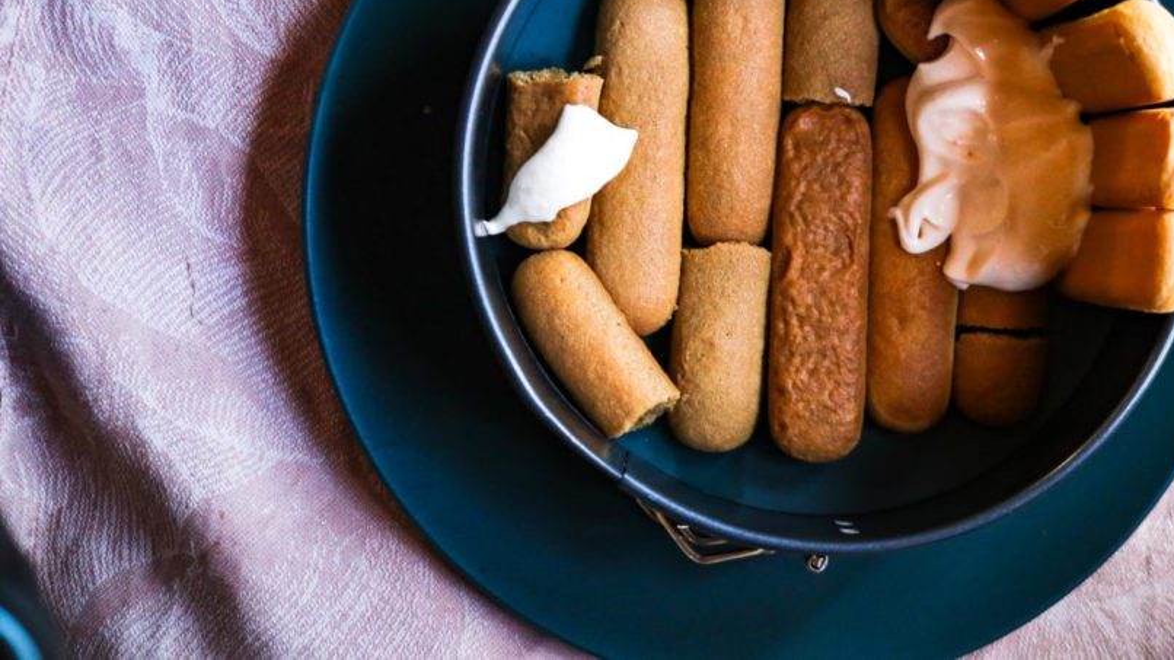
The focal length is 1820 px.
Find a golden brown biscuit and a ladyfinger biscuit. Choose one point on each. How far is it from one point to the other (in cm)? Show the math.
Golden brown biscuit: pixel (820, 284), depth ≈ 49.8 cm
Ladyfinger biscuit: pixel (657, 155), depth ≈ 49.3 cm
Gap in the image plane ≈ 5.7 cm
Depth gap = 49.8 - 49.3 = 0.5 cm
Distance = √(gap in the image plane² + depth gap²) = √(5.7² + 0.5²) = 5.7 cm
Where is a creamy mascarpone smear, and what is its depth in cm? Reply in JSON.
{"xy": [995, 152], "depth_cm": 49.4}
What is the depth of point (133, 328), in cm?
50.5
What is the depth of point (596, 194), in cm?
49.3
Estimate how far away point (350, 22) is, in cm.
48.1
